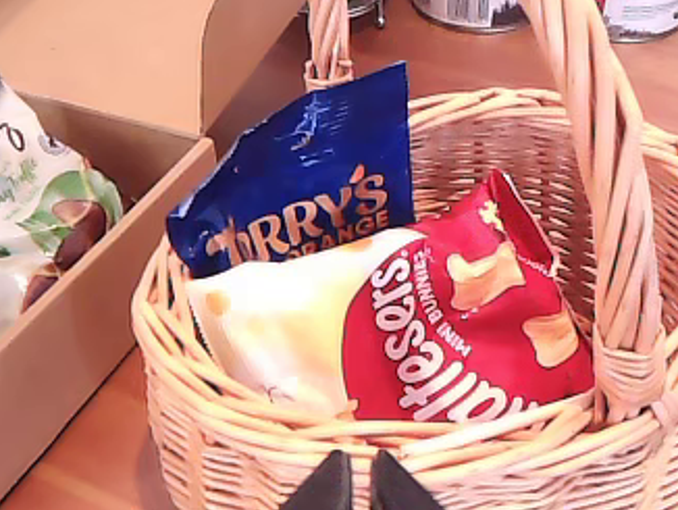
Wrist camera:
For this photo, is the point at (x=674, y=388) or the blue bag @ (x=290, y=196) closer to the camera? point at (x=674, y=388)
For this photo, is the point at (x=400, y=506) or the point at (x=44, y=282) closer to the camera? point at (x=400, y=506)
For this photo, is the point at (x=337, y=213) or the point at (x=450, y=67) closer to the camera? point at (x=337, y=213)
